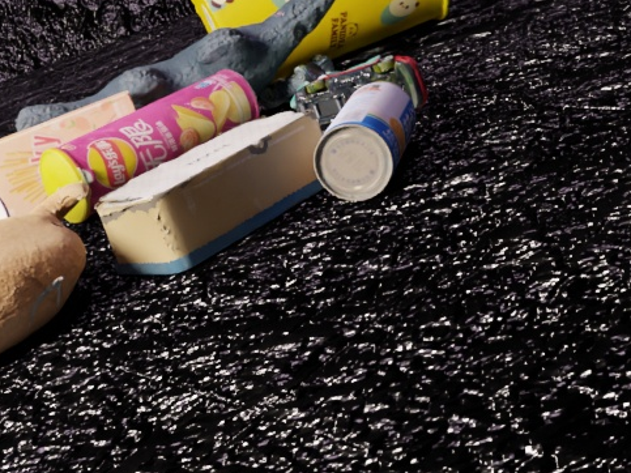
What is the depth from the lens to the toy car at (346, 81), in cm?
100.7
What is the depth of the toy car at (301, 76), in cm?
125.1
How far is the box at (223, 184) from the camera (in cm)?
85.0
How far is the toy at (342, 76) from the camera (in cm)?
117.0
